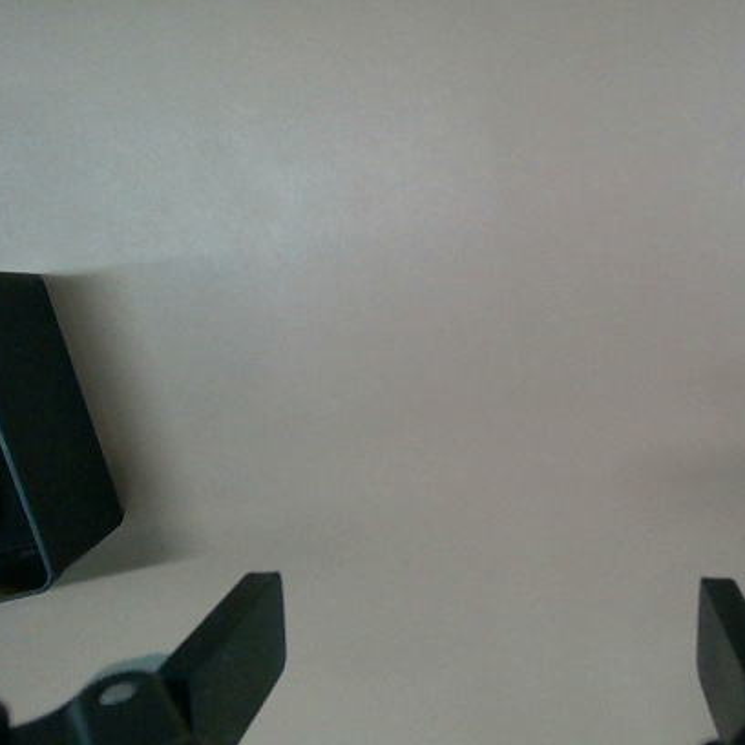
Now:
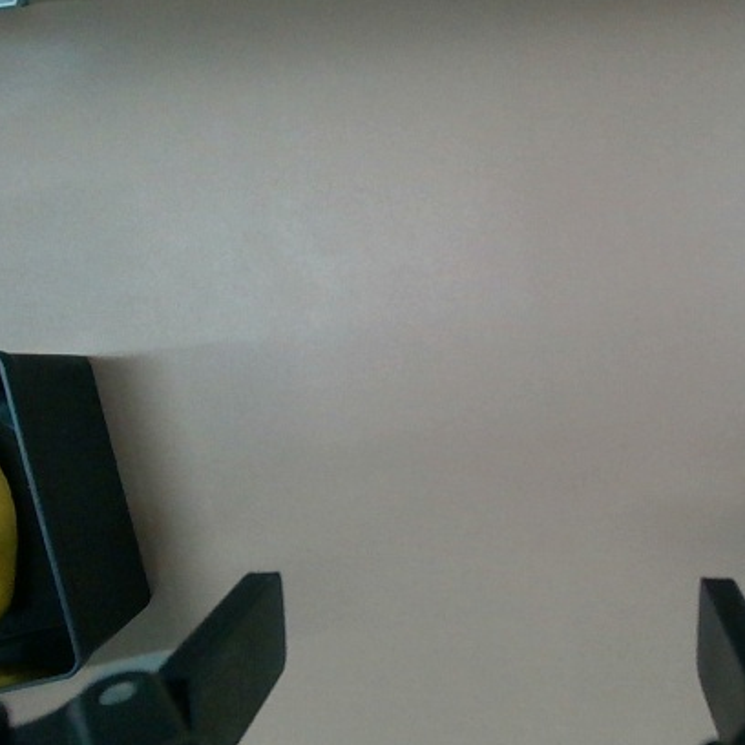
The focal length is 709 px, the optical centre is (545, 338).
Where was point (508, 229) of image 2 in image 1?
[475, 135]
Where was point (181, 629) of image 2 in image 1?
[156, 547]
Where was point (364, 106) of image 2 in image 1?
[319, 4]
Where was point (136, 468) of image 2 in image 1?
[99, 389]
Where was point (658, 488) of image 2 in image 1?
[630, 399]
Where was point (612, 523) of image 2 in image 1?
[584, 434]
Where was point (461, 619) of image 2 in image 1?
[435, 532]
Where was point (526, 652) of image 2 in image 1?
[501, 562]
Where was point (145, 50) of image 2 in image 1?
out of view
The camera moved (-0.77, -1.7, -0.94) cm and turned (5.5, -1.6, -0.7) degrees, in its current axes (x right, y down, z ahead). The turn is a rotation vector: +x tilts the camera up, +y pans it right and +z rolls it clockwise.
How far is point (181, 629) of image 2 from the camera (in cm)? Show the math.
Match in image 1: (156, 547)
Lens distortion: small
Without the rotation = (156, 547) rotated by (-5.5, 1.6, 0.7) degrees = (166, 615)
Parallax in x = 166 − 181 = -15 px
Pixels from centre = 166 − 545 = -379 px
Depth = (focal length × move right − pixels from centre × move ahead) / parallax = (709 × (-0.77) − (-379) × (-0.94)) / (-15) = (-545.93 − 356.26) / (-15) = -902.19 / (-15) = 60.1 cm
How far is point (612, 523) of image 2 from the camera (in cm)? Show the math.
Match in image 1: (584, 434)
Lens distortion: small
Without the rotation = (584, 434) rotated by (-5.5, 1.6, 0.7) degrees = (603, 505)
Parallax in y = 505 − 523 = -18 px
Pixels from centre = 505 − 338 = 167 px
Depth = (focal length × move down − pixels from centre × move ahead) / parallax = (709 × (-1.7) − 167 × (-0.94)) / (-18) = (-1205.3 − (-156.98)) / (-18) = -1048.32 / (-18) = 58.2 cm
